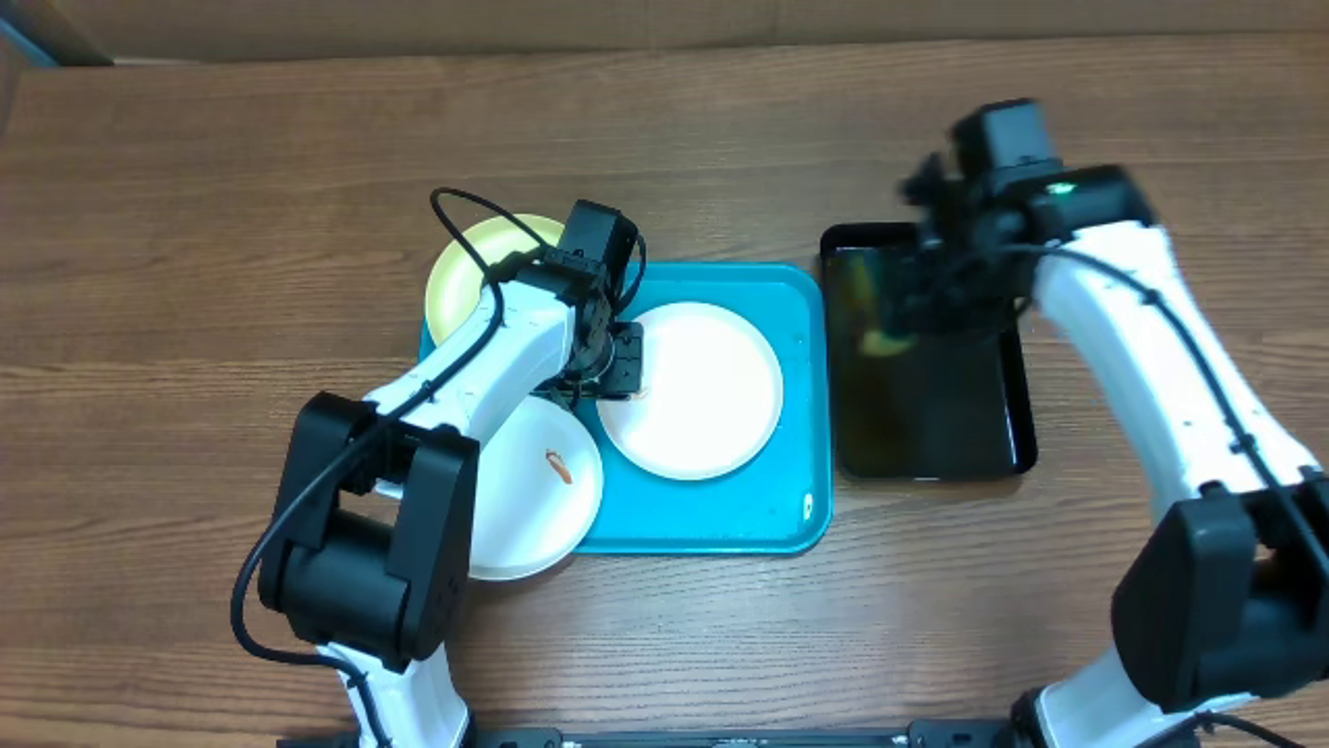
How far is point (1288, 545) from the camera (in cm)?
48.2
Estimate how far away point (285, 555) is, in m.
0.491
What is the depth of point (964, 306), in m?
0.705
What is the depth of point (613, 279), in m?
0.757
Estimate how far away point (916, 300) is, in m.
0.728
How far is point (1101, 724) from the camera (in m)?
0.597
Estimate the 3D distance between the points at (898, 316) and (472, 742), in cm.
46.0
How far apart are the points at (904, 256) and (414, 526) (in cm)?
43.6
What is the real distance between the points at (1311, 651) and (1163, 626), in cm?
7.0
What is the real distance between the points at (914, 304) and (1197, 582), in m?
0.335
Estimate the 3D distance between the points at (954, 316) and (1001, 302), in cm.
4.2
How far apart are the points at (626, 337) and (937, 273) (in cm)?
27.4
